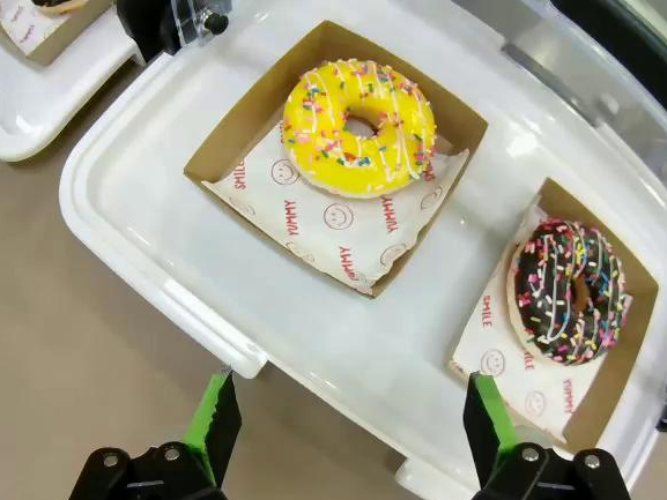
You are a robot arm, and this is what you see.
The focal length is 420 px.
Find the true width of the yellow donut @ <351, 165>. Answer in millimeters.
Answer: 91mm.
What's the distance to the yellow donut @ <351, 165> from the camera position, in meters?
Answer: 0.229m.
